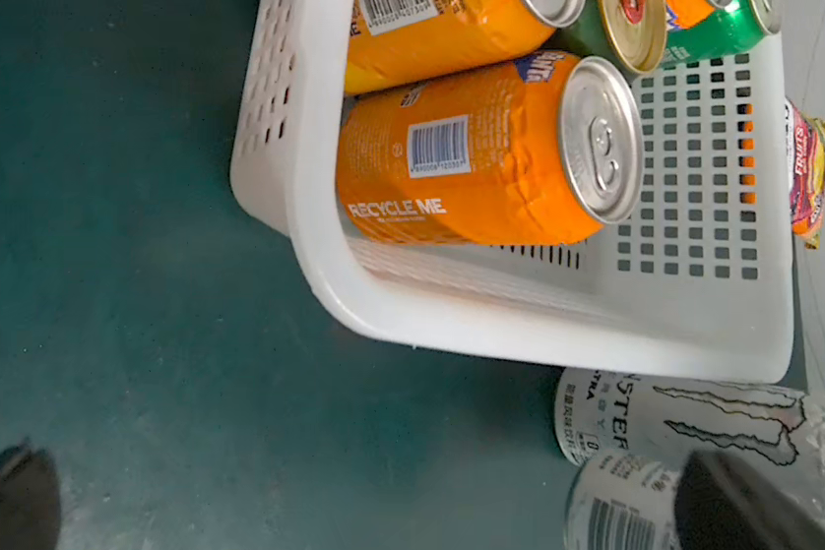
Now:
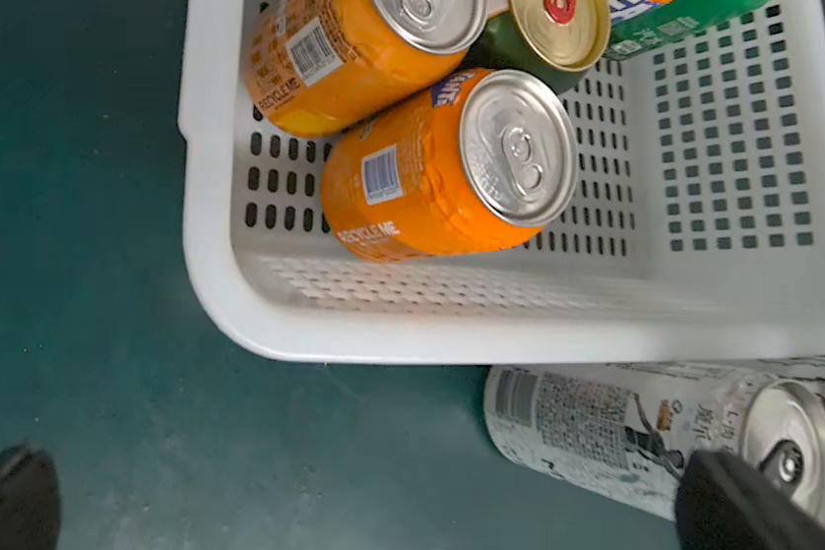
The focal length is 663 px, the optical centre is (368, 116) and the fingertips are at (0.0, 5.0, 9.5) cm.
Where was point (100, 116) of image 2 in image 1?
[103, 23]
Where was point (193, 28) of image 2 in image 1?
out of view
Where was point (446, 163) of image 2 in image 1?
[540, 143]
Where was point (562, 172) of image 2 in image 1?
[627, 173]
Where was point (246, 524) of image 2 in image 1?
[212, 522]
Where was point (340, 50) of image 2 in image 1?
out of view
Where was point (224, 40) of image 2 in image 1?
out of view
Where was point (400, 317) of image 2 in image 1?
[467, 304]
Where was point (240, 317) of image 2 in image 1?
[340, 280]
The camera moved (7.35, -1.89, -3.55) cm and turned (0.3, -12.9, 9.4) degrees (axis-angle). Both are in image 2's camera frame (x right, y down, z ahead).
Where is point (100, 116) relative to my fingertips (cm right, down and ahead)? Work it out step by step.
Match in image 1: (103, 23)
Lens distortion: small
Without the rotation = (103, 23) rotated by (-0.3, 12.9, -9.4) degrees = (253, 62)
Shift in x = 253 − 100 = 153 px
Pixels from centre = 253 − 368 = -115 px
Depth = (focal length × move right − pixels from centre × move ahead) ÷ shift = (663 × 7.35 − (-115) × (-3.55)) ÷ 153 = (4873.05 − 408.25) ÷ 153 = 4464.8 ÷ 153 = 29.2 cm
Right of the camera = (x − centre x) × depth ÷ focal length = (100 − 368) × 29.2 ÷ 663 = -11.8 cm
Down from the camera = (y − centre y) × depth ÷ focal length = (116 − 116) × 29.2 ÷ 663 = 0.0 cm
From the fingertips = (right, down, depth) − fingertips = (-11.8, 0.0, 29.2) − (0.0, 5.0, 9.5) = (-11.8, -5.0, 19.7) cm
Between the fingers? no
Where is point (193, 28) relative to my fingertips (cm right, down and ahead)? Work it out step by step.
Match in image 1: out of view, so can't triangulate
Depth by eye ≈ 20.8 cm
Right of the camera ≈ -5.5 cm
Down from the camera ≈ -2.6 cm
From the fingertips = (right, down, depth) − fingertips = (-5.5, -2.6, 20.8) − (0.0, 5.0, 9.5) = (-5.5, -7.6, 11.3) cm
Between the fingers? no
